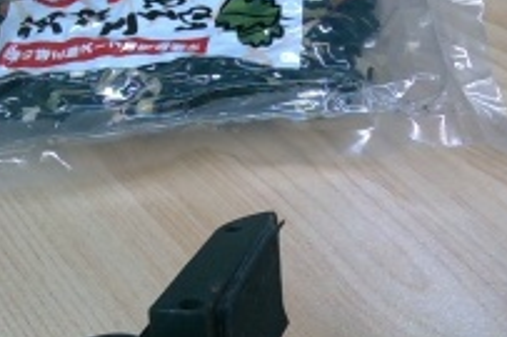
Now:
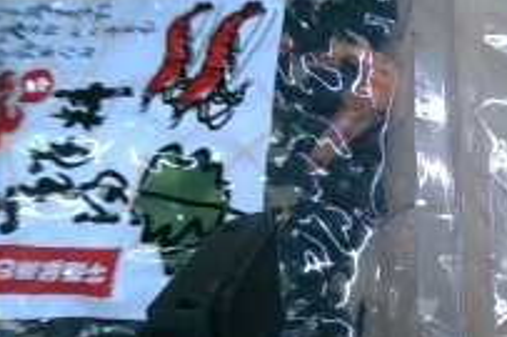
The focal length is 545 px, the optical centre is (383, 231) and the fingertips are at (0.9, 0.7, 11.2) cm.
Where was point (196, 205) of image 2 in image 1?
[258, 16]
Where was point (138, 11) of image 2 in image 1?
out of view
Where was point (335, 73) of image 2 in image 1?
out of view
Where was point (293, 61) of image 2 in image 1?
out of view
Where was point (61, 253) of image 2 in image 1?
[168, 41]
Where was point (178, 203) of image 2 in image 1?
[247, 16]
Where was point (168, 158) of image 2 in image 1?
out of view
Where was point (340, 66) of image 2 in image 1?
out of view
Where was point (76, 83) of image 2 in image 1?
out of view
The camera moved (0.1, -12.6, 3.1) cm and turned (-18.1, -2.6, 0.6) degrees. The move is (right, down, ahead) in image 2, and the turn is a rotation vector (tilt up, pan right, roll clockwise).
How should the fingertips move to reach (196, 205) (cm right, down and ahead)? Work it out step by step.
Match in image 1: (258, 16)
Lens distortion: small
With the camera's turn undone = (258, 16) rotated by (18.1, 2.6, -0.6) degrees = (257, -215)
Parallax in y = -215 − 205 = -420 px
Pixels from centre = -215 − 231 = -446 px
Depth = (focal length × move down − pixels from centre × move ahead) ÷ parallax = (545 × (-12.6) − (-446) × 3.1) ÷ (-420) = (-6867 − (-1382.6)) ÷ (-420) = -5484.4 ÷ (-420) = 13.1 cm
Right of the camera = (x − centre x) × depth ÷ focal length = (196 − 383) × 13.1 ÷ 545 = -4.5 cm
Down from the camera = (y − centre y) × depth ÷ focal length = (205 − 231) × 13.1 ÷ 545 = -0.6 cm
Offset = (right, down, depth) − fingertips = (-4.5, -0.6, 13.1) − (0.9, 0.7, 11.2) = (-5.4, -1.3, 1.9) cm
If I closed now, would that point be between the fingertips? no
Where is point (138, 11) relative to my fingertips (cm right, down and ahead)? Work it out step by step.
Match in image 1: out of view, so can't triangulate
Estimated depth ≈ 15.6 cm
Right of the camera = (x − centre x) × depth ÷ focal length = (138 − 383) × 15.6 ÷ 545 = -7.0 cm
Down from the camera = (y − centre y) × depth ÷ focal length = (11 − 231) × 15.6 ÷ 545 = -6.3 cm
Offset = (right, down, depth) − fingertips = (-7.0, -6.3, 15.6) − (0.9, 0.7, 11.2) = (-7.9, -7.0, 4.4) cm
If I closed now, would that point be between the fingertips? no
